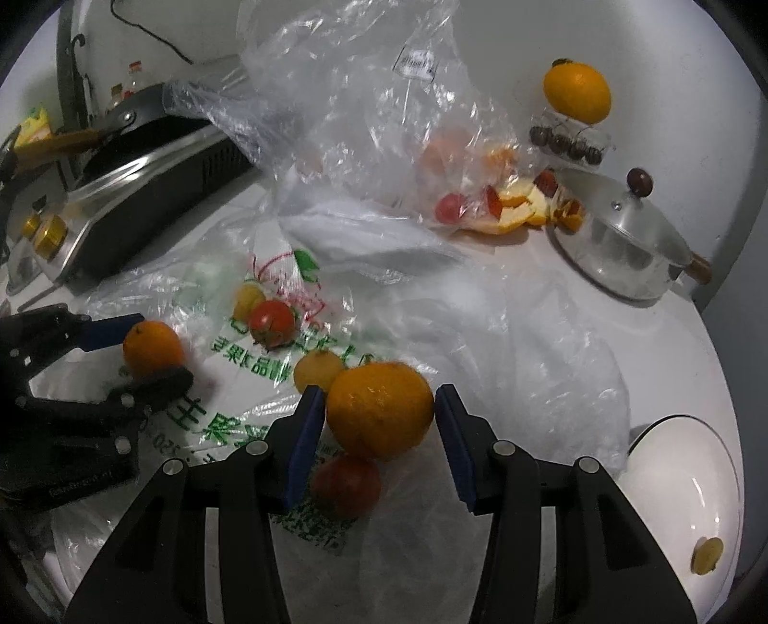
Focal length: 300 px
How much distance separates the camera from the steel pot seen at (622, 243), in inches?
Somewhere near 6.7 inches.
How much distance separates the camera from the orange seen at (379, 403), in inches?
Somewhere near 3.9 inches.
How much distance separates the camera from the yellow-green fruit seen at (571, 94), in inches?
Somewhere near 8.8 inches.
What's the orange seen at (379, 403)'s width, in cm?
Roughly 4.0 centimeters.
